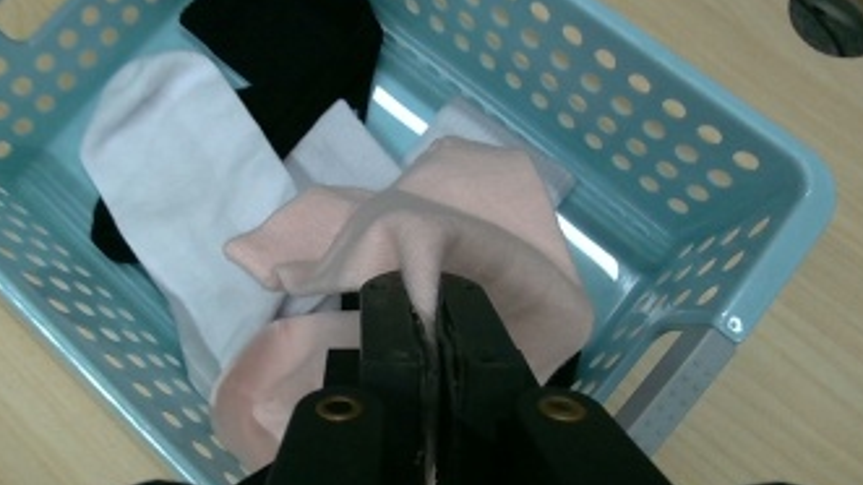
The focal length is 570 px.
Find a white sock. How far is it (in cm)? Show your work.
Location: (181, 160)
Edges: (133, 246), (285, 170)
Size in the image = sqrt((285 - 133)^2 + (246 - 170)^2) = 170 px
Real size ≈ 7.8 cm
Distance from the camera = focal length * real size / size in the image = 570 * 7.8 / 170 = 26.2 cm
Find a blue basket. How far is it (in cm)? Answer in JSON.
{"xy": [694, 212], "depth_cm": 23.3}
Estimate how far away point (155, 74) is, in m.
0.277
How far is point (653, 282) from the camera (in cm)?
24.3
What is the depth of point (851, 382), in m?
0.249
